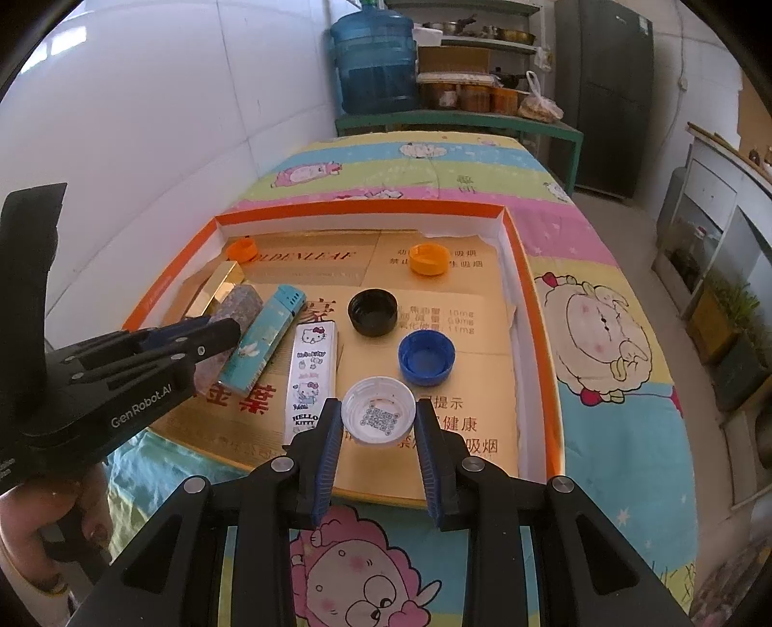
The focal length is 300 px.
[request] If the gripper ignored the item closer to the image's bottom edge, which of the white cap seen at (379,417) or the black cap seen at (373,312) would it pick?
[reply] the black cap
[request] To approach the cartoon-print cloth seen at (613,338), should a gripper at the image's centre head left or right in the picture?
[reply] right
